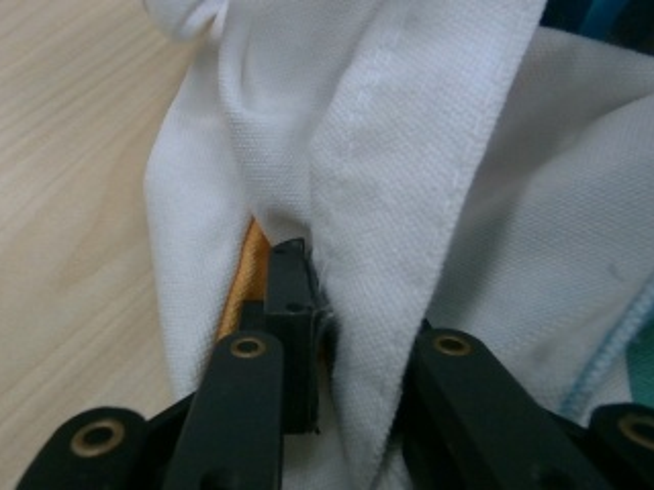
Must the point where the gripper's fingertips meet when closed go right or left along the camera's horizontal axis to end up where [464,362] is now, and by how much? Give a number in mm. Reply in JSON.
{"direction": "right", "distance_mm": 21}

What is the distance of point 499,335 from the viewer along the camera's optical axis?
0.098m

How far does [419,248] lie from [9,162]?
0.512ft

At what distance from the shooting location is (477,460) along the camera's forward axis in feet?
0.174

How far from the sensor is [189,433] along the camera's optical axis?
53mm

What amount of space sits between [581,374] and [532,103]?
0.258ft

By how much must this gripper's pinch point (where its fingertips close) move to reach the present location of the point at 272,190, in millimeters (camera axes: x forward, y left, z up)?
(4, 14, 22)

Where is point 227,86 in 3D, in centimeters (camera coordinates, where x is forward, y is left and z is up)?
(14.5, 3.3, 5.3)

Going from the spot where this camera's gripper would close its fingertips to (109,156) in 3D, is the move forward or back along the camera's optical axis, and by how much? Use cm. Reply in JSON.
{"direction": "forward", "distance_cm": 4.6}

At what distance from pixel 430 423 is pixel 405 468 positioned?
0.017 meters

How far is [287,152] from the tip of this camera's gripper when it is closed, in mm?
34

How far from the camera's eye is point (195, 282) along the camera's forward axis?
0.387ft

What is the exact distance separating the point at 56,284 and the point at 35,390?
0.109 ft

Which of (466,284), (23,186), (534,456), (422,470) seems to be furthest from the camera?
(23,186)

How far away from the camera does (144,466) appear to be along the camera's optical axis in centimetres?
5.5

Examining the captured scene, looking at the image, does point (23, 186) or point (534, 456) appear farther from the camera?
point (23, 186)

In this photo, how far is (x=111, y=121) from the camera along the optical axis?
0.168 m

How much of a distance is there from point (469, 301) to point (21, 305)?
131mm

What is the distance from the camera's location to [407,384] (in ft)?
0.248

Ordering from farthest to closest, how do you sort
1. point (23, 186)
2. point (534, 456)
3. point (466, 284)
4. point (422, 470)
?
point (23, 186)
point (466, 284)
point (422, 470)
point (534, 456)

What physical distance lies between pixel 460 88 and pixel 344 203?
0.029 metres

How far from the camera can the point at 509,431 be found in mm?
56

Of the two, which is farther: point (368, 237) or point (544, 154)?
point (544, 154)

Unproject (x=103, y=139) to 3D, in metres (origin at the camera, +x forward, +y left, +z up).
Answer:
(0.164, 0.087, 0.041)

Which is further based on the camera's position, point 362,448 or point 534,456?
point 362,448

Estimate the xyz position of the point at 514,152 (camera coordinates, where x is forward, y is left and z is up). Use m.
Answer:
(0.130, -0.052, 0.026)

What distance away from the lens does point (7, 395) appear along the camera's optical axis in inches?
4.65
